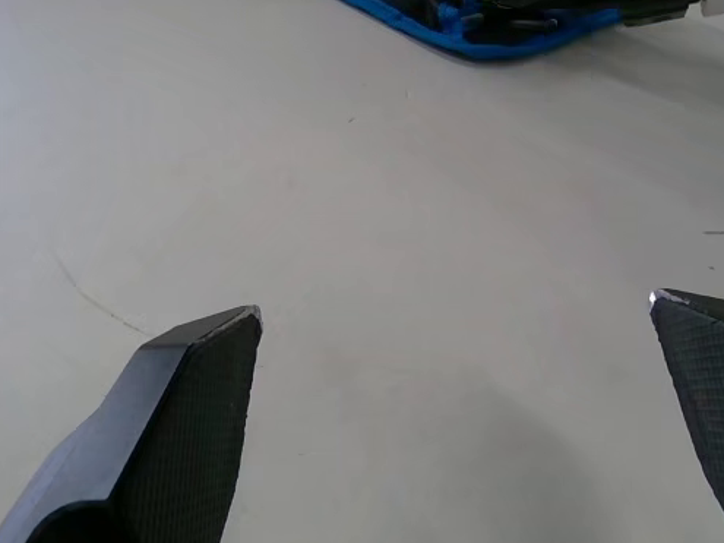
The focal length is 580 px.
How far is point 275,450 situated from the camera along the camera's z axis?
4.43 inches

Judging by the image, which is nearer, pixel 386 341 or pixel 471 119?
pixel 386 341

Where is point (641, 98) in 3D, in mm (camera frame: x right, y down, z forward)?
(126, -78, 249)

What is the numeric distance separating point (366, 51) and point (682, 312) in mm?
197

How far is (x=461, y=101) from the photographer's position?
227 mm

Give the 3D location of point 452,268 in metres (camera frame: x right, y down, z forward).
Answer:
(0.025, -0.001, 0.158)

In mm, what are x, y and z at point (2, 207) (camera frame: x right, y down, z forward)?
(-94, -17, 157)

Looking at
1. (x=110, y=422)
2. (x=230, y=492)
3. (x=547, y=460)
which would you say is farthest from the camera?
(x=547, y=460)

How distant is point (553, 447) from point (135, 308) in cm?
10.0

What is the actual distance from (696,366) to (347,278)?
0.289 feet

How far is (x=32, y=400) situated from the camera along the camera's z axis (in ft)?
0.39

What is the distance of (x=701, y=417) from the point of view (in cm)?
8.2

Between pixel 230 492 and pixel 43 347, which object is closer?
pixel 230 492

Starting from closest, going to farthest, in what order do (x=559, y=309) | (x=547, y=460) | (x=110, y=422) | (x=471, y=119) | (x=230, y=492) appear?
(x=110, y=422) < (x=230, y=492) < (x=547, y=460) < (x=559, y=309) < (x=471, y=119)

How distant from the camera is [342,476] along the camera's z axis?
0.11 metres

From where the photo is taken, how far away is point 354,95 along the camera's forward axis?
0.719ft

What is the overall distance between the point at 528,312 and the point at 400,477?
60 mm

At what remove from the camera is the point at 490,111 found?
224 millimetres

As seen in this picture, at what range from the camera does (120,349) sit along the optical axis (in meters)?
0.13

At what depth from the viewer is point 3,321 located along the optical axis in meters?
0.13

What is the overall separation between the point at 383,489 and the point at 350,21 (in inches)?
8.82

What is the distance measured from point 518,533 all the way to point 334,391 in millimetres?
46

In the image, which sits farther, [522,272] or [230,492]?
[522,272]
